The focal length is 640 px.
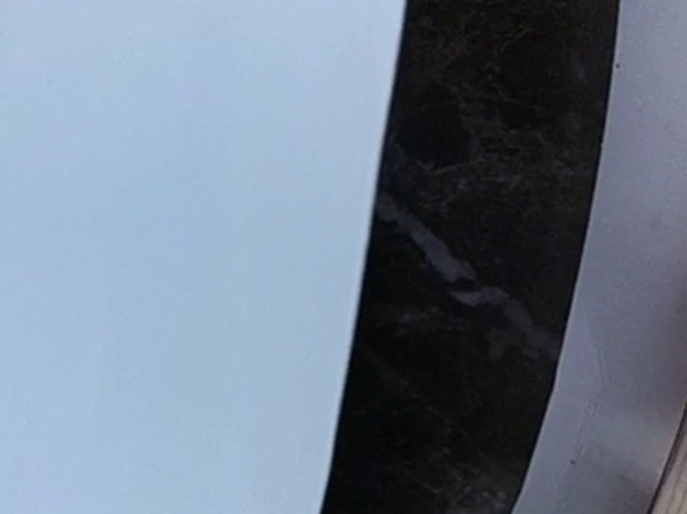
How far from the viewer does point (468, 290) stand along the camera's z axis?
12.8cm

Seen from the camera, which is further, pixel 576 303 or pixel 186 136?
pixel 186 136

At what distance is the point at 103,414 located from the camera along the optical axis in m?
0.18

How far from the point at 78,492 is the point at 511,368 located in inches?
5.86

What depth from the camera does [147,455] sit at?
16.9 cm

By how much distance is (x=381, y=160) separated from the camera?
13.8cm

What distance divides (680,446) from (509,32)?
85 mm

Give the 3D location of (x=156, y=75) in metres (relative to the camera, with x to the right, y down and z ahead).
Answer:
(-0.051, -0.051, 0.167)

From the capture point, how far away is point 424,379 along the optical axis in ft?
0.44

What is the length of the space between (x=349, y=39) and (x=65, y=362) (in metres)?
0.14

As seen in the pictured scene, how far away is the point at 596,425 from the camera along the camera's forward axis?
10.9 cm

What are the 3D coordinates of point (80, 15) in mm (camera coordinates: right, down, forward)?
(-84, -81, 186)

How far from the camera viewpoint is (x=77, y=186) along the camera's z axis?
0.19 m

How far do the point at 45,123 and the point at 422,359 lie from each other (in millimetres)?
151

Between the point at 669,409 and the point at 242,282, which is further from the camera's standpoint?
the point at 242,282

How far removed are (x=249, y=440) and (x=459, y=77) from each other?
96 millimetres

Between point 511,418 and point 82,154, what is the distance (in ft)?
0.48

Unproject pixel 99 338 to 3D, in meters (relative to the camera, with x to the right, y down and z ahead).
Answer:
(-0.074, 0.024, 0.182)

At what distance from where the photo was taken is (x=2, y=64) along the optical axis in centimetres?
21.4

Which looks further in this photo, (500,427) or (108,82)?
(108,82)

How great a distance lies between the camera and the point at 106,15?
0.588 feet

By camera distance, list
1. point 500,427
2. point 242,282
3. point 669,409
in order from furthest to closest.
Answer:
point 242,282 → point 500,427 → point 669,409

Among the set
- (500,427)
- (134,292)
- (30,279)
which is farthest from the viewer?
(30,279)
